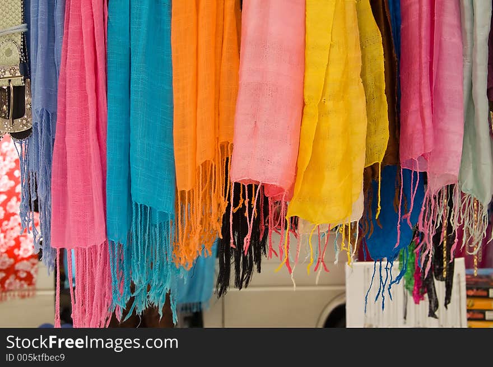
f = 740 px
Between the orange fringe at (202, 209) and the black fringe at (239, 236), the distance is 7cm.
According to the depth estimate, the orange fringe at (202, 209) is 104cm from the camera.
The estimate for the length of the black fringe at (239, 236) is 17cm.
